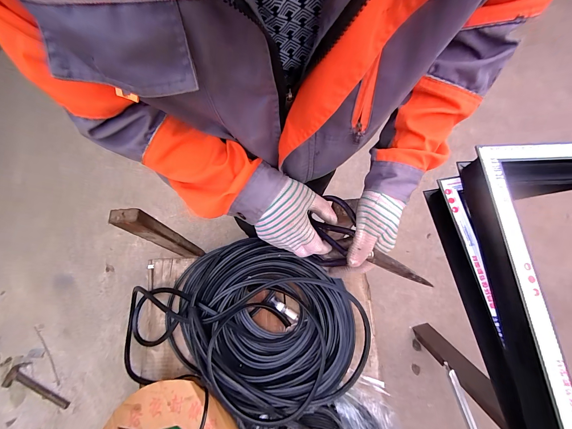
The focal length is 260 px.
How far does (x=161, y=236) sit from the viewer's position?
0.747 metres

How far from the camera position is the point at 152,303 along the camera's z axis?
40.96 inches

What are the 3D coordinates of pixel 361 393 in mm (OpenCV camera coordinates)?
(261, 619, 908)

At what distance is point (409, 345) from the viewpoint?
3.921 ft

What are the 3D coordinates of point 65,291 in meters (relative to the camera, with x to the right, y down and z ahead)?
(-1.091, 0.383, 1.297)

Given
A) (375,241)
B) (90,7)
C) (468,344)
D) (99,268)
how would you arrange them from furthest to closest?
(99,268)
(468,344)
(375,241)
(90,7)

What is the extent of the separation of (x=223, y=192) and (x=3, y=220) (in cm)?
178.7

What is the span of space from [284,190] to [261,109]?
11.9 cm

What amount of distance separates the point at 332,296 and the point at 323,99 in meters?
0.784

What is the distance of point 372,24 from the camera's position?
0.186 m

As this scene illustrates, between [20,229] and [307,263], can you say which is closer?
[307,263]

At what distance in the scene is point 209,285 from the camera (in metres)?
0.954

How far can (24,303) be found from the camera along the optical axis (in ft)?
4.161

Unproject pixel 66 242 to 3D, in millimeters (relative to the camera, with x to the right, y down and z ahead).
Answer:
(-1138, 148, 1362)

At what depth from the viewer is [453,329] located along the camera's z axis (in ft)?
3.702

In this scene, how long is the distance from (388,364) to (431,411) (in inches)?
8.91

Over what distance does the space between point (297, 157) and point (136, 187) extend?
54.27 inches

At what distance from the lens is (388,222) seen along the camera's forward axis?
34.6 cm

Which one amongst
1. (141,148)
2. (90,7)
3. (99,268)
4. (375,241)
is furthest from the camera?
(99,268)

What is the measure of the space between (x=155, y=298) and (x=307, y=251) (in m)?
0.862

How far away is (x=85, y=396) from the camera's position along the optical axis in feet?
3.652

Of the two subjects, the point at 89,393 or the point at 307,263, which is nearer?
the point at 307,263
